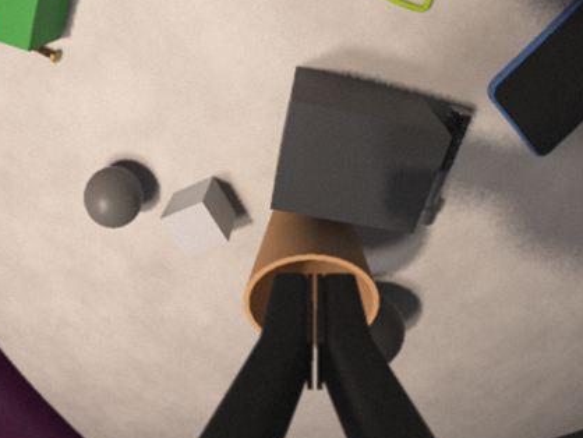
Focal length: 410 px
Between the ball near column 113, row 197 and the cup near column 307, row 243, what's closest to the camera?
the cup
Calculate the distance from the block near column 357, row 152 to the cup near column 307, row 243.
around 51 millimetres
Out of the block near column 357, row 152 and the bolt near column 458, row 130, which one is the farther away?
the bolt
